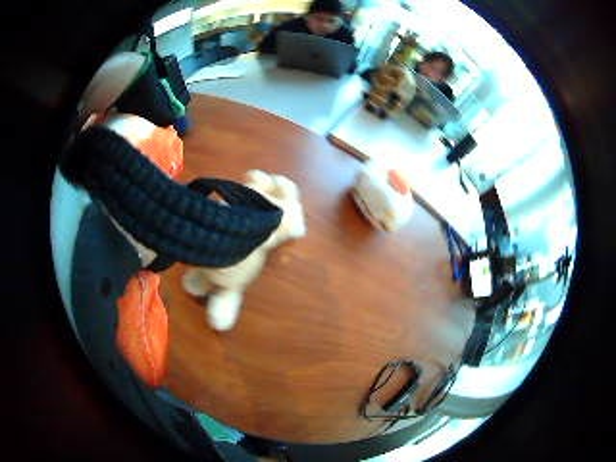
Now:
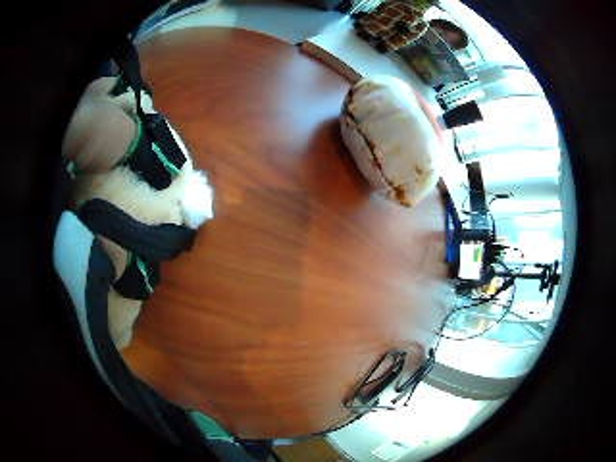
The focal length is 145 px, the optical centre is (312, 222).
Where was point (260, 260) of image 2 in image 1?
[324, 257]
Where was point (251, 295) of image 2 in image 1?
[318, 274]
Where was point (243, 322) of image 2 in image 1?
[311, 289]
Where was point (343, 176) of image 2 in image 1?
[364, 221]
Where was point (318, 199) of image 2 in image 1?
[351, 232]
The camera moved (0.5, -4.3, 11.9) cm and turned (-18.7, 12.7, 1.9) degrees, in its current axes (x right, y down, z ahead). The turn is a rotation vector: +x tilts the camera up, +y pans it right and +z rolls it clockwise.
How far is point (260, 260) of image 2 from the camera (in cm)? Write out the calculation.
In image 1: (324, 257)
Lens distortion: small
Corrected for the turn = (324, 257) rotated by (18.7, -12.7, -1.9) degrees = (292, 209)
Disparity in y = 209 - 260 = -51 px
Pixels from centre = 209 - 222 = -13 px
Depth = (focal length * move down - pixels from centre * move ahead) / disparity = (145 * (-4.3) - (-13) * 11.9) / (-51) = (-623.5 - (-154.7)) / (-51) = -468.8 / (-51) = 9.2 cm
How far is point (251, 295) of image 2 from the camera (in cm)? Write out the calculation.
In image 1: (318, 274)
Lens distortion: too large to triangulate
Estimated depth ≈ 8.6 cm
